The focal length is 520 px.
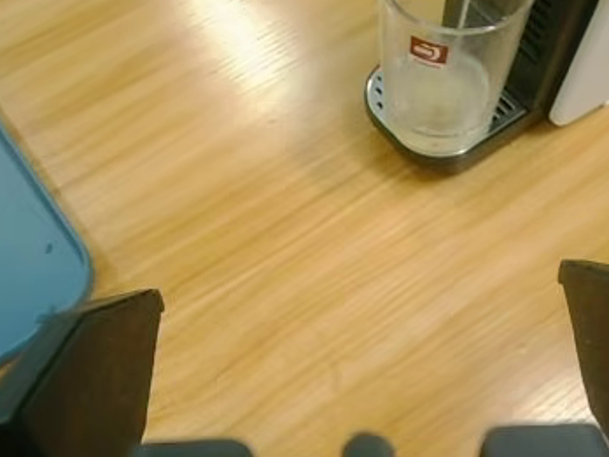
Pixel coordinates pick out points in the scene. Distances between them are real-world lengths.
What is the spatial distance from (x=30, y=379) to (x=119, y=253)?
0.840 feet

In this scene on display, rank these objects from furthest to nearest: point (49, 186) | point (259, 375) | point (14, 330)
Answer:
point (49, 186) > point (14, 330) > point (259, 375)

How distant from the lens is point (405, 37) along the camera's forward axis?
255mm

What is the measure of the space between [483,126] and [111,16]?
0.931 feet

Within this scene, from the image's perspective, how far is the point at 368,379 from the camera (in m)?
0.270

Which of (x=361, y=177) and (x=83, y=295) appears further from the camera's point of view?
(x=361, y=177)

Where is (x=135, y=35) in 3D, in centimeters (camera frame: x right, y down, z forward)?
(-11.7, -13.2, 41.3)

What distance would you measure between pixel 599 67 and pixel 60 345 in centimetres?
31.3

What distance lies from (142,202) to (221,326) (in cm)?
9.9

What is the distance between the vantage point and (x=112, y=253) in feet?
1.071

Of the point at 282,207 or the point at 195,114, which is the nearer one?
the point at 282,207

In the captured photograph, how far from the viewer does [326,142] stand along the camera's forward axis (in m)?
0.352

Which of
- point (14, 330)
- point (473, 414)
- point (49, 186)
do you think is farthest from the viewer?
point (49, 186)

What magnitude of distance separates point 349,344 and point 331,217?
81 mm

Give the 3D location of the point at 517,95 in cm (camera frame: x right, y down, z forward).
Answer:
(12.7, -7.9, 32.0)

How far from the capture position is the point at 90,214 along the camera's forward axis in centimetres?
34.2

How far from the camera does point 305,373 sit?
10.86 inches

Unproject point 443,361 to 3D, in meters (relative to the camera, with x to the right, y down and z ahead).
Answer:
(0.076, 0.071, 0.270)

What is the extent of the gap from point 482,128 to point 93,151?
244 mm

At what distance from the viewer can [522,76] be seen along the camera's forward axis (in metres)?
0.309

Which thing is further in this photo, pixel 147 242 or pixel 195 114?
pixel 195 114

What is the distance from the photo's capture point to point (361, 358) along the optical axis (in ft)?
0.908

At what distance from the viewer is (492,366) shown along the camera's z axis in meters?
0.266
